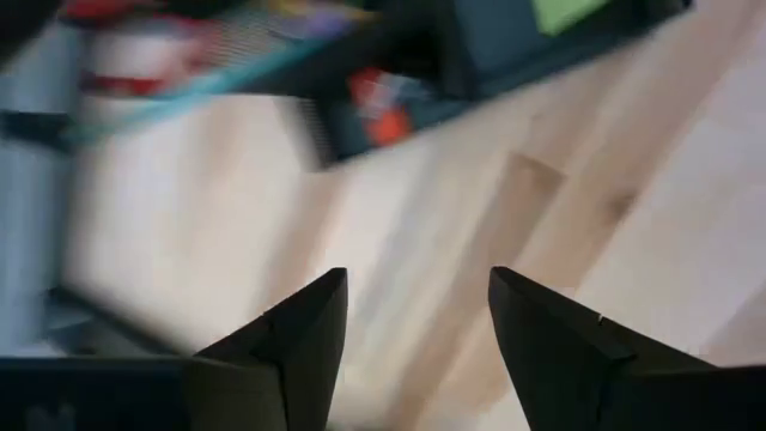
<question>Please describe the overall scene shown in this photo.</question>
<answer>The photo shows a light wooden surface viewed from above, with two black gripper fingers at the lower edge. Toward the top is a dark, tray-like container holding small items, including something orange-red and something bright green. Other colourful objects, among them a long teal item, appear blurred at the upper left.</answer>
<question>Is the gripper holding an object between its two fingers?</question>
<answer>No, there is no object held between the gripper's fingers.</answer>
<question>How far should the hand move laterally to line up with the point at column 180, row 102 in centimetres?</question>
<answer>16.1 cm to the left</answer>
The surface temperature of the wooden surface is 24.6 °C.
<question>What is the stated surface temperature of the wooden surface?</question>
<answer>24.6 °C</answer>
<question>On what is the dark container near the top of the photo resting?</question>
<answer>The dark container is resting on a light wooden surface.</answer>
